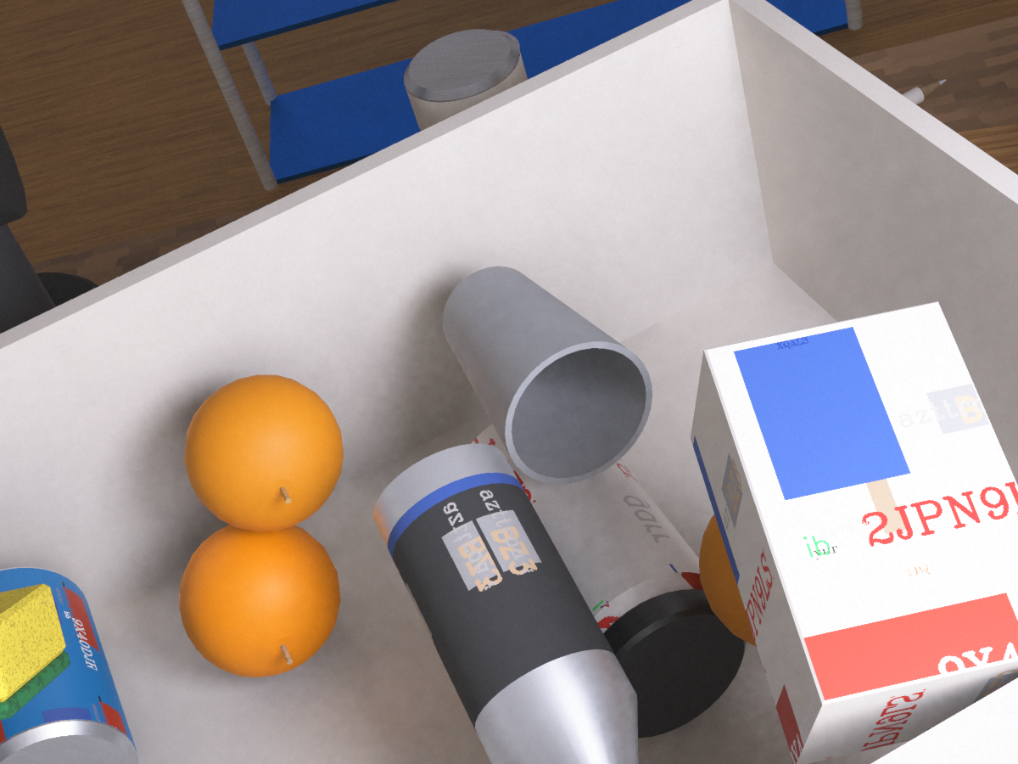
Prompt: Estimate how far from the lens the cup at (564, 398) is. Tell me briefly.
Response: About 69.8 centimetres from the camera.

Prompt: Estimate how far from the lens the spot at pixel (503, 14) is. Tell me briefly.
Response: About 252.8 centimetres from the camera.

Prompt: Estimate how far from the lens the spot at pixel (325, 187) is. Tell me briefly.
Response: About 70.6 centimetres from the camera.

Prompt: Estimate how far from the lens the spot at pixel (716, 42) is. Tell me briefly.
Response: About 74.9 centimetres from the camera.

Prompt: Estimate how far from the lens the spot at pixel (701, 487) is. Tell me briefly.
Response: About 74.5 centimetres from the camera.

